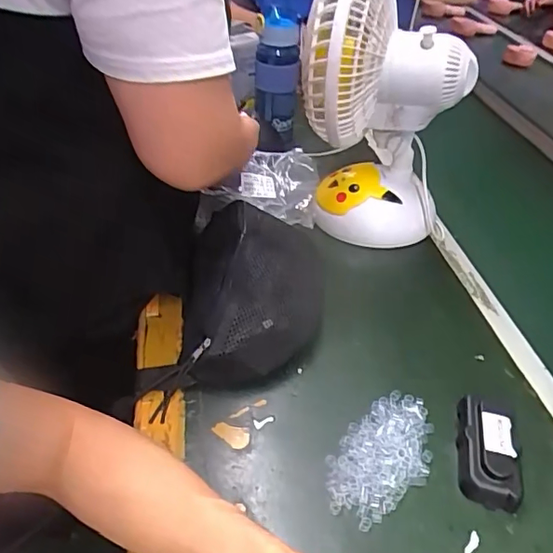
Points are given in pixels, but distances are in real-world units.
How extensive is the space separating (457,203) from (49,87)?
3.070 feet

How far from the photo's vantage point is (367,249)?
707 mm

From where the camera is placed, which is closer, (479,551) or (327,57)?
(479,551)

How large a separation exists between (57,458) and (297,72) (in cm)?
72.0

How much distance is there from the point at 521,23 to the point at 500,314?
192.4 cm

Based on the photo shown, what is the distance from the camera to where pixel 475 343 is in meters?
0.58

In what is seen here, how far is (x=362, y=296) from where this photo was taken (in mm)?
635

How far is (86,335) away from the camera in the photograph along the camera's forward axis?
0.59 metres

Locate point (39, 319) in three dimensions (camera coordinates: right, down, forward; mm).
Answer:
(-261, 48, 574)

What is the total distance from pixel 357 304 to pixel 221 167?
255 mm

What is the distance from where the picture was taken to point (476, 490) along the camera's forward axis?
1.445 feet

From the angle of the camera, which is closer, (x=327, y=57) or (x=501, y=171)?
(x=327, y=57)

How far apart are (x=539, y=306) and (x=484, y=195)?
0.26 meters

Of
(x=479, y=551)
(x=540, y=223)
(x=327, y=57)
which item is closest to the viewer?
(x=479, y=551)

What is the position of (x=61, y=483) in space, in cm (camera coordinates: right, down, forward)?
(-15.8, 15.2, 38.3)

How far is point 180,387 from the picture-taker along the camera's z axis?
19.81 inches

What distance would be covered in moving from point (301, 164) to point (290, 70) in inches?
7.76

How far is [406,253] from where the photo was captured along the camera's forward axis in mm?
711

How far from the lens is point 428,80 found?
1.987 ft

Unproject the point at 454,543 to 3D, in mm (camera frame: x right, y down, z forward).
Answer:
(143, 214, 417)

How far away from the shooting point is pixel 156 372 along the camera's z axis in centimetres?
51.0

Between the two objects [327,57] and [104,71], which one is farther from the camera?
[327,57]

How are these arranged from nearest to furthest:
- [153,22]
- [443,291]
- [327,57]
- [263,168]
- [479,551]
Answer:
1. [153,22]
2. [479,551]
3. [327,57]
4. [443,291]
5. [263,168]
